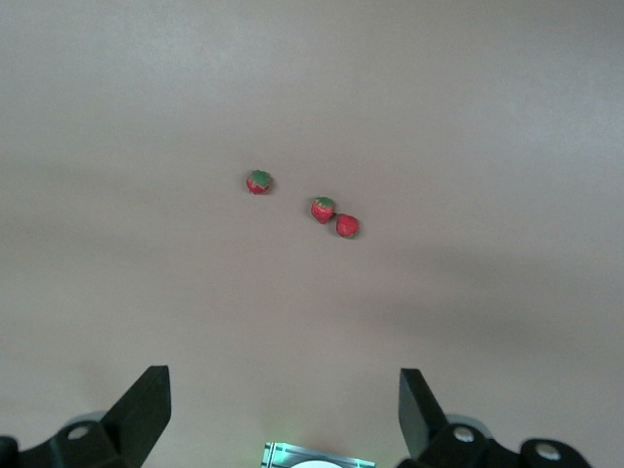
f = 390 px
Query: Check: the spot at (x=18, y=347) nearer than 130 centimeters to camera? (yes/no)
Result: yes
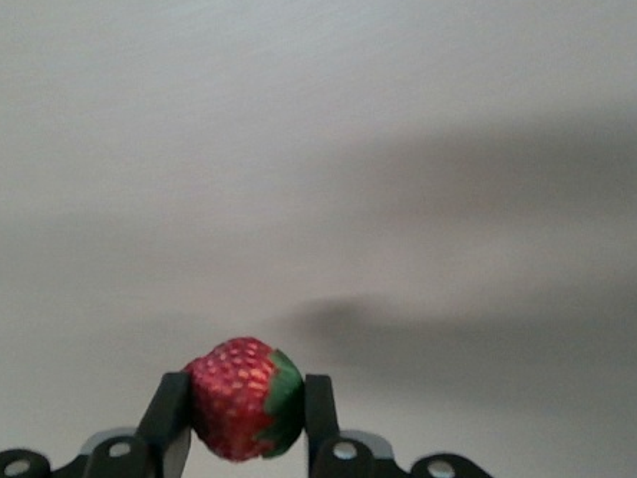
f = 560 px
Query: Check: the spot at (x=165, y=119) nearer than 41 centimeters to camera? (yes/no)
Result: yes
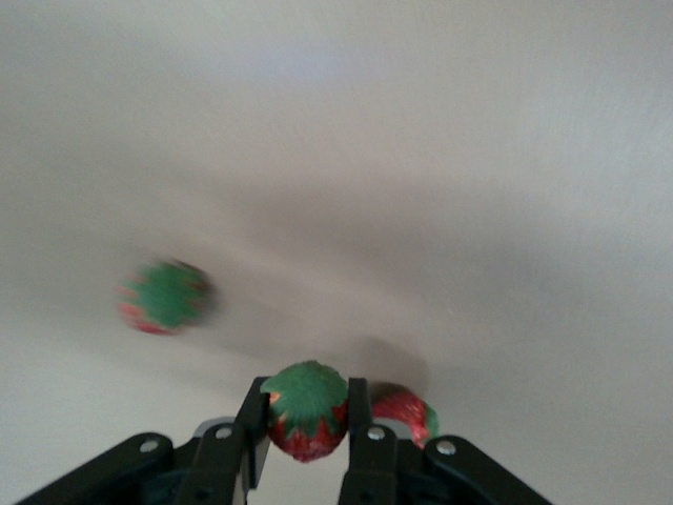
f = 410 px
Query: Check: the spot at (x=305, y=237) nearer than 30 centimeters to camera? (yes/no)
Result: yes
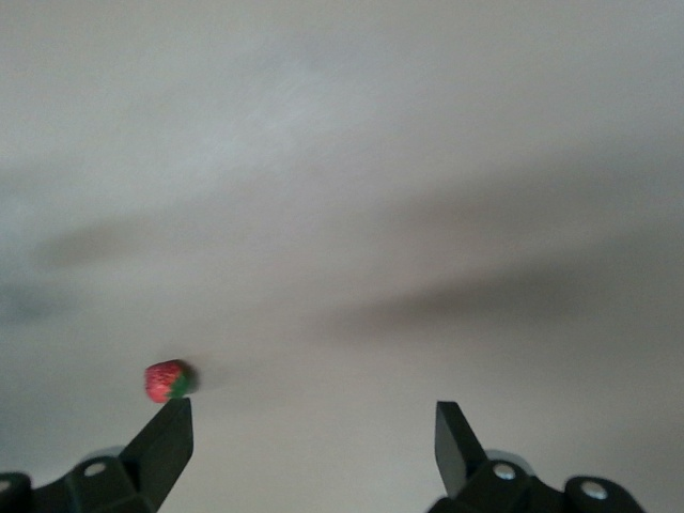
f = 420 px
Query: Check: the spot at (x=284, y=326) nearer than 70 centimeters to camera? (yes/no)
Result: yes
